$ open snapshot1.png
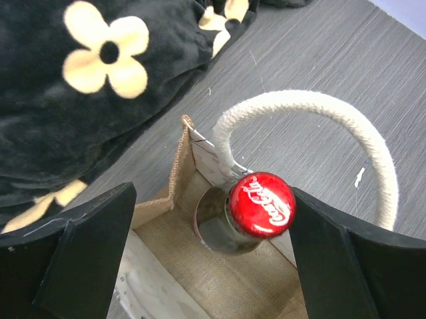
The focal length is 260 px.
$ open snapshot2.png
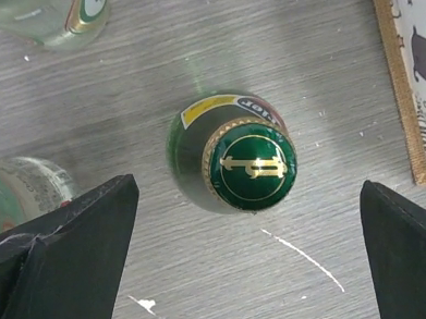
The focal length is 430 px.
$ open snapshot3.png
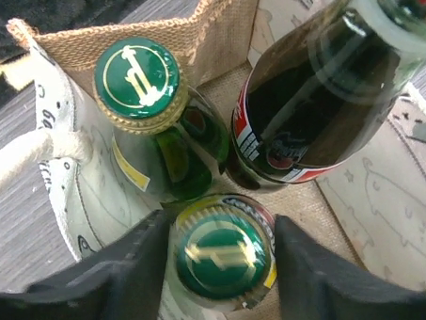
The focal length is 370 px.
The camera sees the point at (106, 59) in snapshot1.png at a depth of 279mm.
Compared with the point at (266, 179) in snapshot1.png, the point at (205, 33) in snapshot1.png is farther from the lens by 276mm.
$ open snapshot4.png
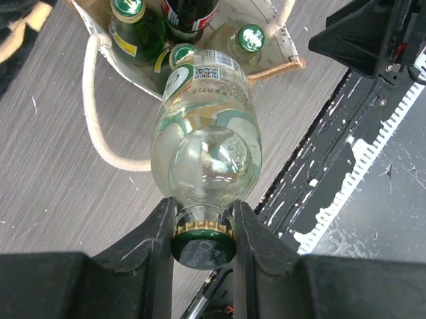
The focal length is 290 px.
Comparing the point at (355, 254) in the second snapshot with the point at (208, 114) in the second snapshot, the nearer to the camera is the point at (208, 114) in the second snapshot.
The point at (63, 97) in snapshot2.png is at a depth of 301mm.
